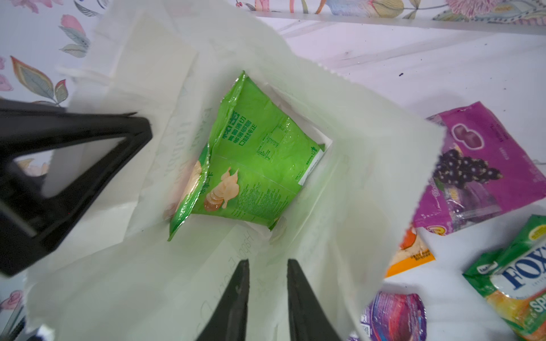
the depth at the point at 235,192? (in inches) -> Estimated at 10.3 inches.
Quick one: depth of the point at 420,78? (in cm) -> Looks like 35.8 centimeters.
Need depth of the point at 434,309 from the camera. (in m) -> About 0.267 meters from the camera.
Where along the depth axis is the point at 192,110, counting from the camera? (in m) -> About 0.165 meters.
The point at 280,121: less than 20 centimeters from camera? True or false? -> false
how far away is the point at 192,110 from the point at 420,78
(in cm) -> Around 41.6 centimeters.
